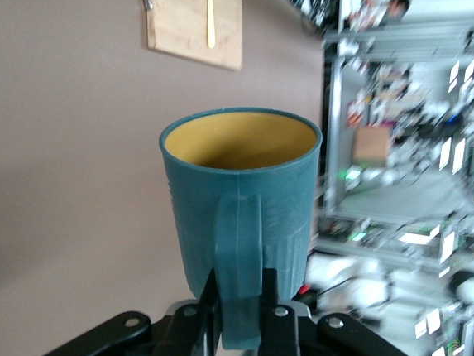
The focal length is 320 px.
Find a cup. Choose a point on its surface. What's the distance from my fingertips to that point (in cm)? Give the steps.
Where the fingertips would meet: pixel (243, 286), depth ≈ 16.4 cm
Cup: pixel (239, 185), depth ≈ 13.2 cm
Ahead = object depth − fingertip depth = 13.2 − 16.4 = -3.2 cm
Right of the fingertips ≈ 0.1 cm
Down from the fingertips ≈ -5.4 cm
Total distance = √(ahead² + right² + down²) = √((-3.2)² + 0.1² + (-5.4)²) = 6.3 cm
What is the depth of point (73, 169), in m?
0.45
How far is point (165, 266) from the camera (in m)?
0.65
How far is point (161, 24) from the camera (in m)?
0.56
